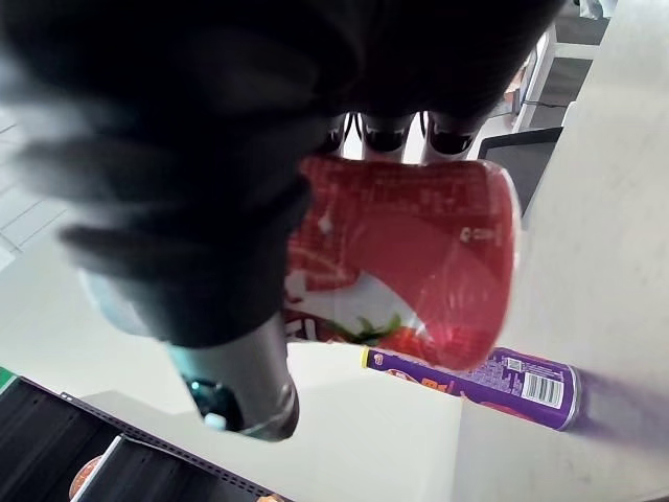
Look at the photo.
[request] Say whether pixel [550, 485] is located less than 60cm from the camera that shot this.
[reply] yes
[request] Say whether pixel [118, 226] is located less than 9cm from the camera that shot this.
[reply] yes
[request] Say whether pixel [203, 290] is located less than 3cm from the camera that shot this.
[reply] no
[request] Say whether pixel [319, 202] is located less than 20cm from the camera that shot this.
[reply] yes
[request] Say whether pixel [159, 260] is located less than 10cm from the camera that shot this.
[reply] yes
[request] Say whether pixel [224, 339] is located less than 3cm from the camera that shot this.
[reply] no
